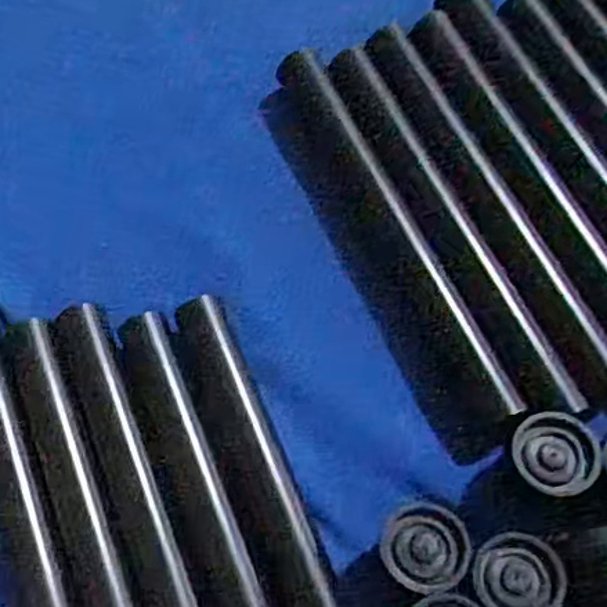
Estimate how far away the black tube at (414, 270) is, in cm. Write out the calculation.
Endpoints: (277, 70), (499, 441)
Physical size ≈ 21.3 cm
Size in the image = √((499 − 277)² + (441 − 70)²) = 432 px
Focal length ≈ 780 px
Distance = focal length × physical size / size in the image = 780 × 21.3 / 432 = 38.5 cm
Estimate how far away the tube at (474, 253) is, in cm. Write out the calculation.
Endpoints: (341, 55), (559, 406)
Physical size ≈ 20.2 cm
Size in the image = √((559 − 341)² + (406 − 55)²) = 413 px
Distance = focal length × physical size / size in the image = 780 × 20.2 / 413 = 38.2 cm
